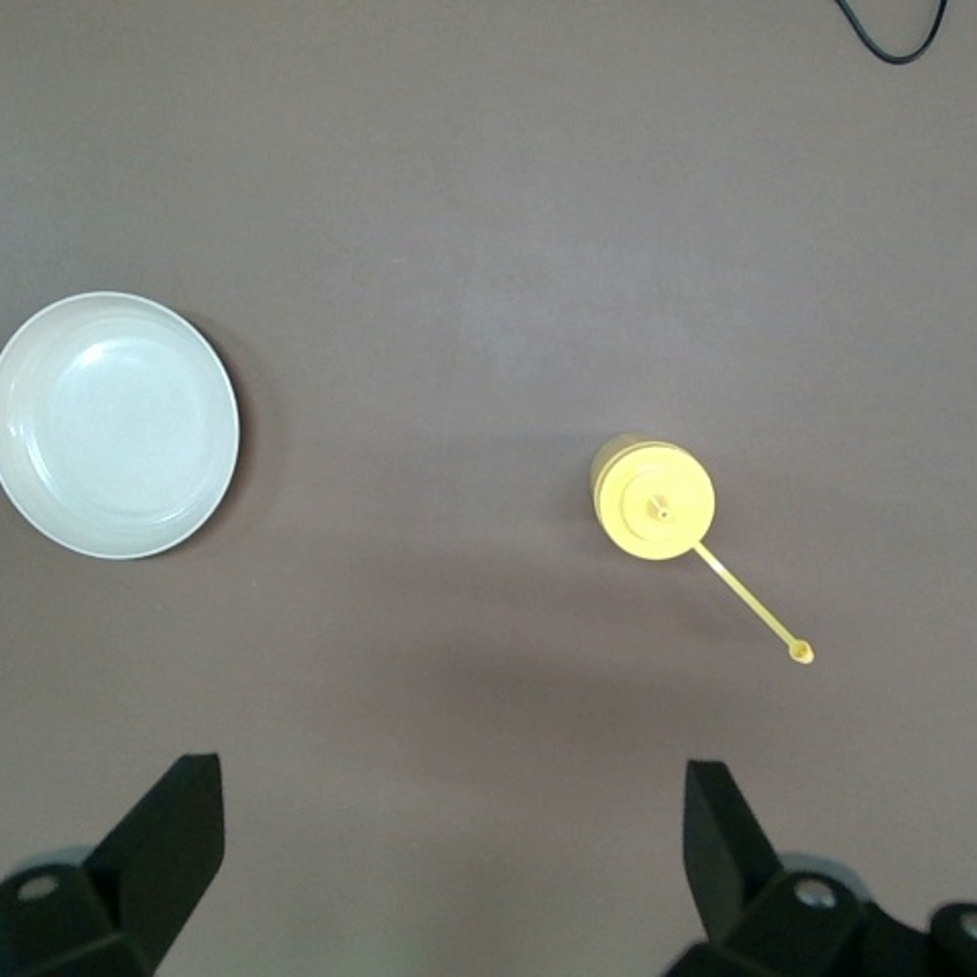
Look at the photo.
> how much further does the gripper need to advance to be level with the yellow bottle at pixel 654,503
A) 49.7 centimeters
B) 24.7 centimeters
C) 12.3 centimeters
B
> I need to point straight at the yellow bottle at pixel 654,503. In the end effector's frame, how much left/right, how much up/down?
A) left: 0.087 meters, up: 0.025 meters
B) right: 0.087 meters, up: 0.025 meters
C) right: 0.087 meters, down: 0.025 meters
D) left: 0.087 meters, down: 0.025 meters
B
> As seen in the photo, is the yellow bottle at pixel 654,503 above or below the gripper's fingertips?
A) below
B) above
B
